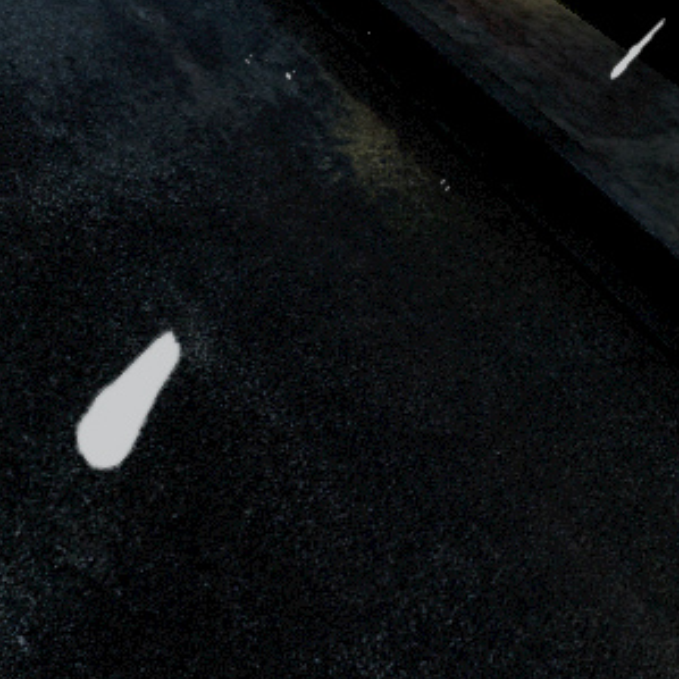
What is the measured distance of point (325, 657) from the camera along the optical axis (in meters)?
2.16

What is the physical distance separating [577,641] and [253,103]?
320 cm

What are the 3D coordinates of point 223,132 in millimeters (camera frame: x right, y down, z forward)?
(-640, -1141, 3868)

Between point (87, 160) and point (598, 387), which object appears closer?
point (87, 160)

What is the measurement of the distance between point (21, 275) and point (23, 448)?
77 centimetres

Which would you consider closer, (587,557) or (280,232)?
(587,557)

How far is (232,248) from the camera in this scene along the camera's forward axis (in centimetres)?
323

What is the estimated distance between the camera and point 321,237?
3.55 metres

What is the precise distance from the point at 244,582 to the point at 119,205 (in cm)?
176

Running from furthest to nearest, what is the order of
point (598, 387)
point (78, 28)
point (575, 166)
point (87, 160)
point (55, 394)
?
point (575, 166) > point (78, 28) > point (598, 387) > point (87, 160) > point (55, 394)

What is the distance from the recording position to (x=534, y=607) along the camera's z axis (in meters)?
2.57

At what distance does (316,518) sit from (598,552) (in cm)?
112

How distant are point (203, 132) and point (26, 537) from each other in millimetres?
2426

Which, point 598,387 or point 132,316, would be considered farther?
point 598,387

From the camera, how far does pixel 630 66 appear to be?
663 cm

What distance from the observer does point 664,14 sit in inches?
285

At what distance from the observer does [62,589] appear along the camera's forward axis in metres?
1.99

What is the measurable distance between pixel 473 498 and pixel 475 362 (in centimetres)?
74

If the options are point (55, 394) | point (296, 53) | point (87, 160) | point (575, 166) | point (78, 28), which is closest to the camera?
point (55, 394)

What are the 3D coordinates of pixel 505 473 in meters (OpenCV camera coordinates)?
(0.64, 0.51, 2.94)

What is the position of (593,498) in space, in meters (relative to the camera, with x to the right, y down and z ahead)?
(1.00, 0.62, 3.03)

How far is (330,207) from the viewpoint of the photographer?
3.75 metres

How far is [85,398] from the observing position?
2.42 m
